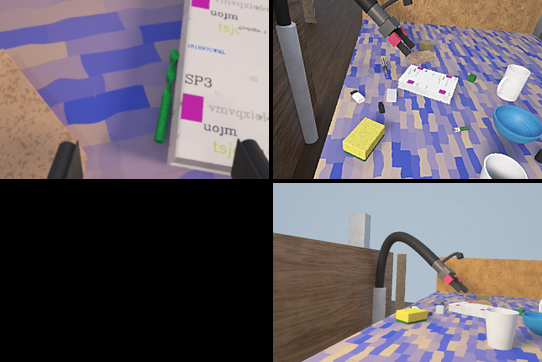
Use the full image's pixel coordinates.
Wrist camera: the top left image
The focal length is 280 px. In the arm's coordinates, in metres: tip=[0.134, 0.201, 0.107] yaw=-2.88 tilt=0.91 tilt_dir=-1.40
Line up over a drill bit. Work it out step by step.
Drill bit: at (166, 100)
Where the gripper would land if lowered vertically: (140, 178)
Gap right in the image ≈ 0.021 m
Gap up in the image ≈ 0.061 m
Image right, in the arm's axes = (cos(yaw), sin(yaw)) = (cos(-2.88), sin(-2.88)) = (-0.966, -0.259)
Image up, in the arm's axes = (-sin(yaw), cos(yaw)) = (0.259, -0.966)
Move = gap right × image right + gap up × image up = 0.021 × (-0.966, -0.259) + 0.061 × (0.259, -0.966) = (-0.004, -0.064) m
Target = tip + move = (0.134, 0.201) + (-0.004, -0.064) = (0.130, 0.137) m
Length of the move = √((-0.004)² + (-0.064)²) = 0.064 m
Already lined up (within 0.02 m)? 0.064 ≥ 0.02, so no
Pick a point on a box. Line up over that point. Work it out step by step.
Box: at (5, 126)
Where the gripper would land if lowered vertically: (140, 178)
Gap right in the image ≈ -0.096 m
Gap up in the image ≈ 0.031 m
Image right, in the arm's axes = (cos(yaw), sin(yaw)) = (cos(-2.88), sin(-2.88)) = (-0.966, -0.259)
Image up, in the arm's axes = (-sin(yaw), cos(yaw)) = (0.259, -0.966)
Move = gap right × image right + gap up × image up = -0.096 × (-0.966, -0.259) + 0.031 × (0.259, -0.966) = (0.101, -0.005) m
Target = tip + move = (0.134, 0.201) + (0.101, -0.005) = (0.235, 0.196) m
Length of the move = √(0.101² + (-0.005)²) = 0.101 m
Already lined up (within 0.02 m)? 0.101 ≥ 0.02, so no
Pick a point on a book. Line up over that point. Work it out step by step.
Book: at (255, 81)
Where the gripper would land if lowered vertically: (140, 178)
Gap right in the image ≈ 0.088 m
Gap up in the image ≈ 0.070 m
Image right, in the arm's axes = (cos(yaw), sin(yaw)) = (cos(-2.88), sin(-2.88)) = (-0.966, -0.259)
Image up, in the arm's axes = (-sin(yaw), cos(yaw)) = (0.259, -0.966)
Move = gap right × image right + gap up × image up = 0.088 × (-0.966, -0.259) + 0.070 × (0.259, -0.966) = (-0.067, -0.090) m
Target = tip + move = (0.134, 0.201) + (-0.067, -0.090) = (0.067, 0.111) m
Length of the move = √((-0.067)² + (-0.090)²) = 0.112 m
Already lined up (within 0.02 m)? 0.112 ≥ 0.02, so no
